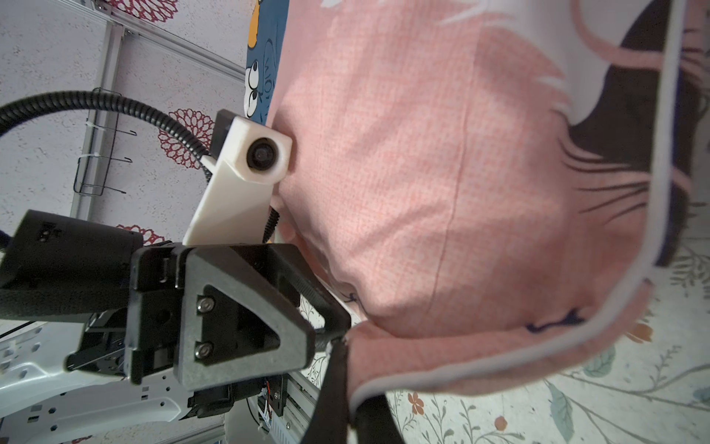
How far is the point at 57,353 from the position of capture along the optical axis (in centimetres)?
20.1

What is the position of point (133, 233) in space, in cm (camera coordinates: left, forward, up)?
(15.3, 17.4, -1.0)

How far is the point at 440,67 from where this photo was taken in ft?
0.22

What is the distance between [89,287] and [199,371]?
0.327 feet

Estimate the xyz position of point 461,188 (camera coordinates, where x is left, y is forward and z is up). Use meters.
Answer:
(-0.030, 0.069, 0.008)

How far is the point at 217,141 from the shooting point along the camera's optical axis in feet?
0.51

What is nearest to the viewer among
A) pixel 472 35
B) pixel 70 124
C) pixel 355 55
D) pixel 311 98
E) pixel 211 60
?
pixel 472 35

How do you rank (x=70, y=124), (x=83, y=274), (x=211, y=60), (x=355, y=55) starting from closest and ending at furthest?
(x=355, y=55) → (x=83, y=274) → (x=70, y=124) → (x=211, y=60)

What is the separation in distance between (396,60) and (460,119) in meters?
0.03

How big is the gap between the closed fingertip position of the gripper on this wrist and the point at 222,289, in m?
0.07

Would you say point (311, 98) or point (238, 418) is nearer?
point (311, 98)

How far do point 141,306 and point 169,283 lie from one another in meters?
0.01

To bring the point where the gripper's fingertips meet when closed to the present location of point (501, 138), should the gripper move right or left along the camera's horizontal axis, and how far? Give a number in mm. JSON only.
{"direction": "right", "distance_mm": 37}

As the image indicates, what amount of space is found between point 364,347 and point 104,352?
0.812 feet

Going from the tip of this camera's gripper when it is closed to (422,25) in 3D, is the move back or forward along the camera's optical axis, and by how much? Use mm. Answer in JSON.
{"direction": "back", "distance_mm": 26}

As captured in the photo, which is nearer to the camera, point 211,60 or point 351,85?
point 351,85

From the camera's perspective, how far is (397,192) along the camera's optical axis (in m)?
0.08

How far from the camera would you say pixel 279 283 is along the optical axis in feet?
0.48

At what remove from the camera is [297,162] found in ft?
0.49

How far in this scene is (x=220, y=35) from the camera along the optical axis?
69.6 cm

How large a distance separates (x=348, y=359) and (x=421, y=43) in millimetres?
93

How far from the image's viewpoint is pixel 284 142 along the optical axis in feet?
0.48

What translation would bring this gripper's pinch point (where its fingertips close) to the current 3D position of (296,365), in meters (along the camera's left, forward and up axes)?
(0.022, 0.000, -0.002)

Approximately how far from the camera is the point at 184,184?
0.71m

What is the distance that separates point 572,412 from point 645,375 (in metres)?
0.04

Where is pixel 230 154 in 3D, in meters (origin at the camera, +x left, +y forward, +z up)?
(0.068, 0.139, 0.033)

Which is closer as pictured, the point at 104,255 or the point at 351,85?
the point at 351,85
